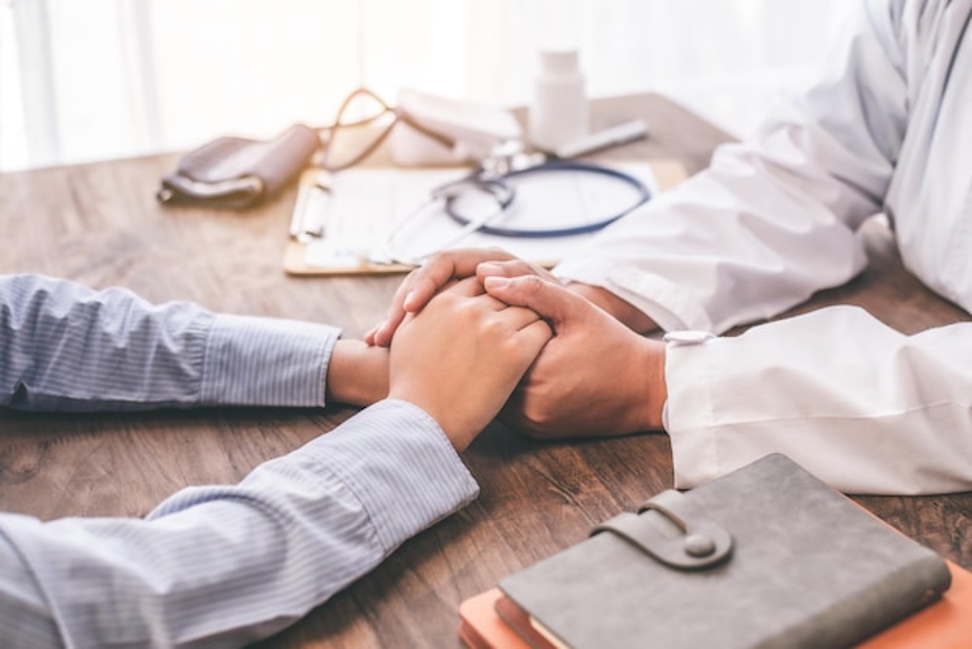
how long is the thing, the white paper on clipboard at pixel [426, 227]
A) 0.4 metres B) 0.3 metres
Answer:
B
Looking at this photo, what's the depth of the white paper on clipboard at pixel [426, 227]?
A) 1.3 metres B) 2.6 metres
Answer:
A
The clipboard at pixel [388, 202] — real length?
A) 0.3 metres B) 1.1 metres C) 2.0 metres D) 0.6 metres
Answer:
A
